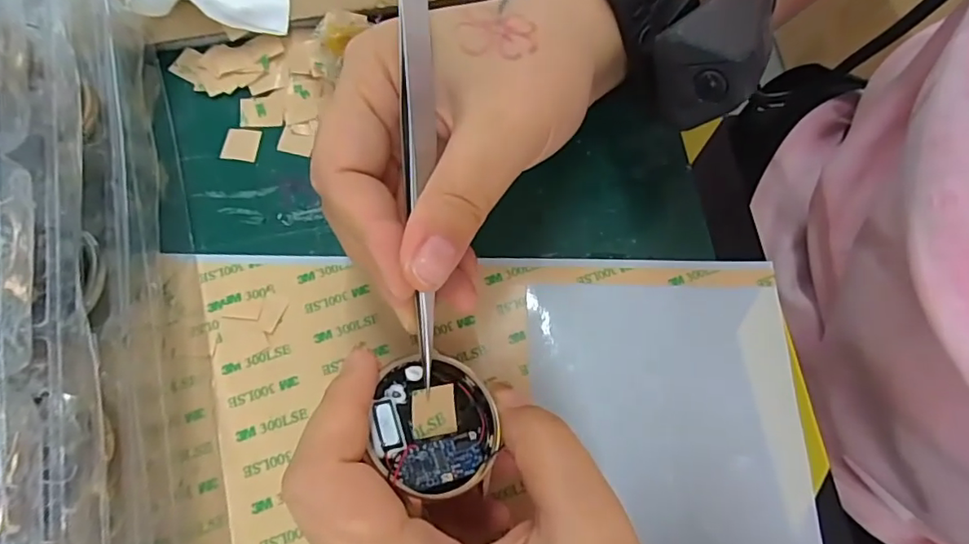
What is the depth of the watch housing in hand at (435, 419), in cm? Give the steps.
Edge pixels: (435, 354), (435, 502)
Real size ≈ 4.6 cm
Size in pixels = 502 − 354 = 148 px
Focal length ≈ 550 px
Distance = focal length × real size ÷ size in pixels = 550 × 4.6 ÷ 148 = 17.1 cm
